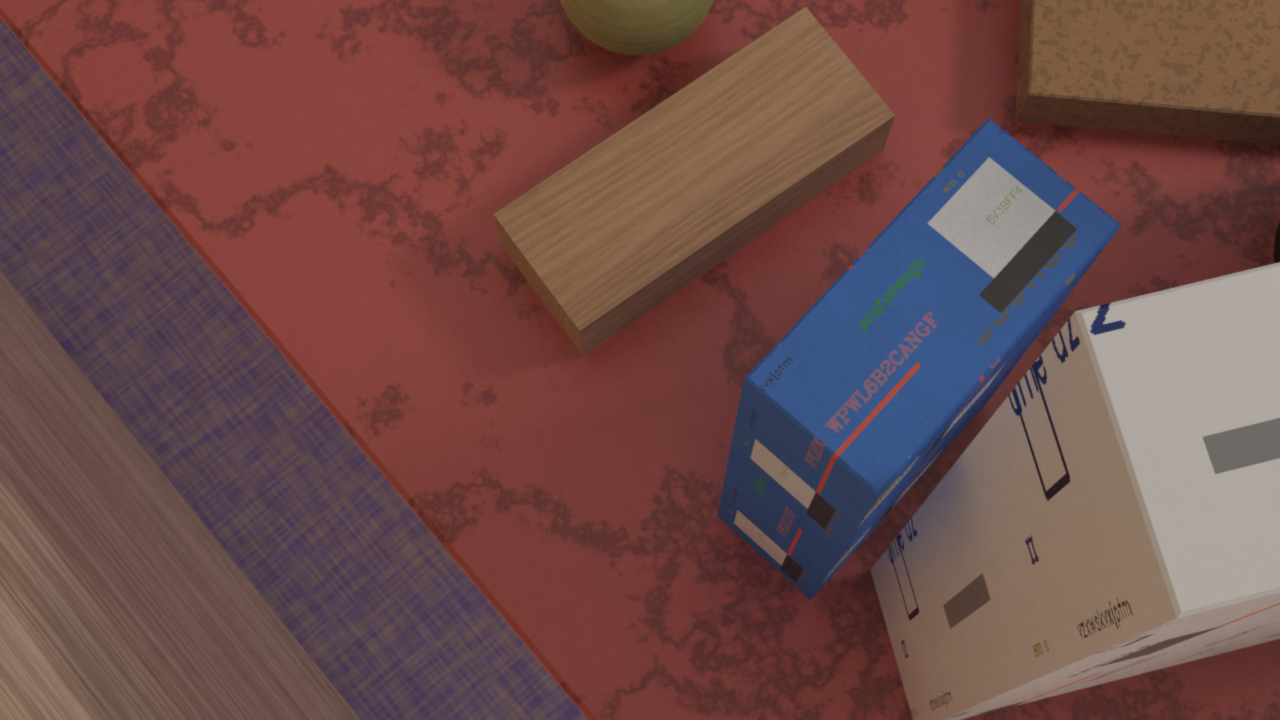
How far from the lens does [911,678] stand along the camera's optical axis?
537 millimetres

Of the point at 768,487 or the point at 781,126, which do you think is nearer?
the point at 768,487

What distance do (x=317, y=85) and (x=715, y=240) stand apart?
0.527 feet

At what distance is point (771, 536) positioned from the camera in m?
0.53

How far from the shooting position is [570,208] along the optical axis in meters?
0.57

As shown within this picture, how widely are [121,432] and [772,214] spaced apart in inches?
31.33

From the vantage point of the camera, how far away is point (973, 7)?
24.51 inches

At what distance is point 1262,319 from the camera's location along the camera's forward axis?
290 mm

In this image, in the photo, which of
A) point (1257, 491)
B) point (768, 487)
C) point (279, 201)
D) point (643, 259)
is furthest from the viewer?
point (279, 201)

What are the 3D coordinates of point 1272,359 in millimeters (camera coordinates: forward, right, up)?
(288, 107, 0)

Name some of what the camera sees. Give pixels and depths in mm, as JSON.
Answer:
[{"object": "block", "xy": [694, 180], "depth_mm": 572}]

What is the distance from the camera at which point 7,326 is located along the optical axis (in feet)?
3.61

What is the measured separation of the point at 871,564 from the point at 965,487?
0.553ft

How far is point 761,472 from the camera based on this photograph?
0.47 m

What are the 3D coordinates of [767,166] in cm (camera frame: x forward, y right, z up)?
(57.3, 4.3, 6.5)

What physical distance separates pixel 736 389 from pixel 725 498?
0.194ft

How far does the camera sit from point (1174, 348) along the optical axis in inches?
11.37

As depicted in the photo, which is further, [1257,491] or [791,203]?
[791,203]
